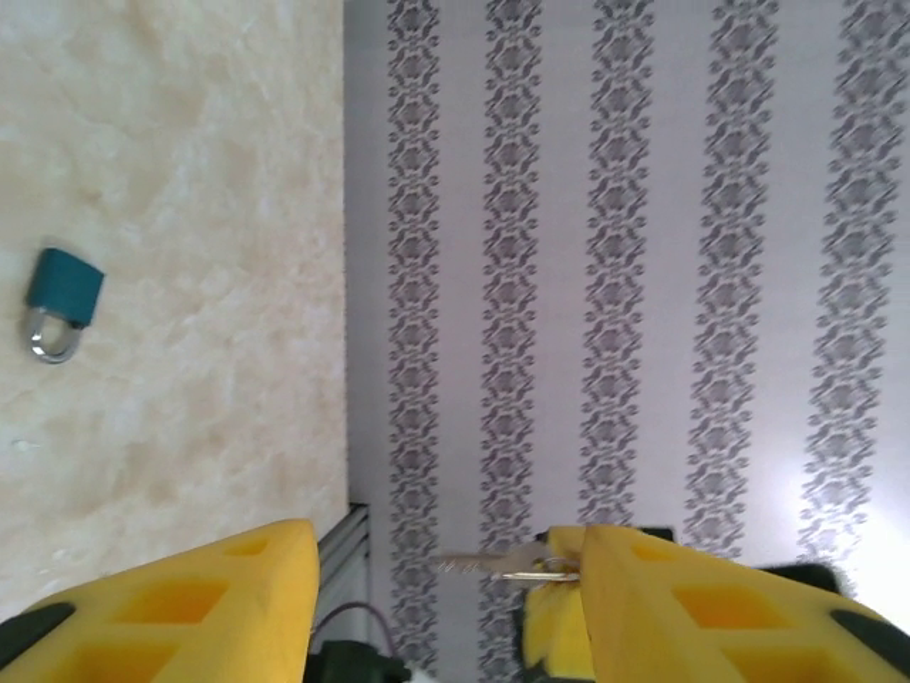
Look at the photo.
1. Can u tell how long the dark teal padlock seen at [64, 288] is
Give it in mm. No need to be exact.
Approx. 61 mm
2. Tell me the distance from the viewpoint to the dark teal padlock seen at [64, 288]. Give it in mm. No need to be exact.
Approx. 316 mm
